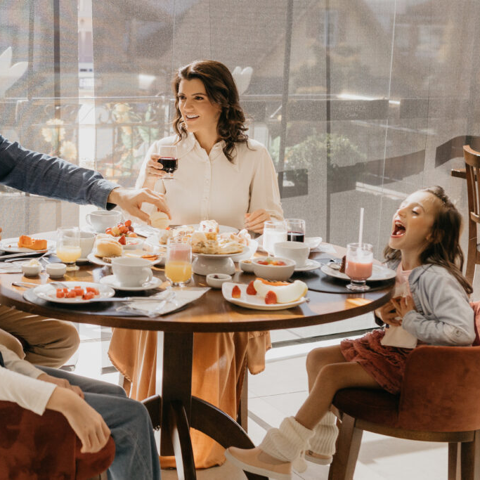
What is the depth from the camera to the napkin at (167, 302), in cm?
169.0
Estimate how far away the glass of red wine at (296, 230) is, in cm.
215.2
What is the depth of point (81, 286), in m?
1.747
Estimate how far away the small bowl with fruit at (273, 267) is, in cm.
188.2
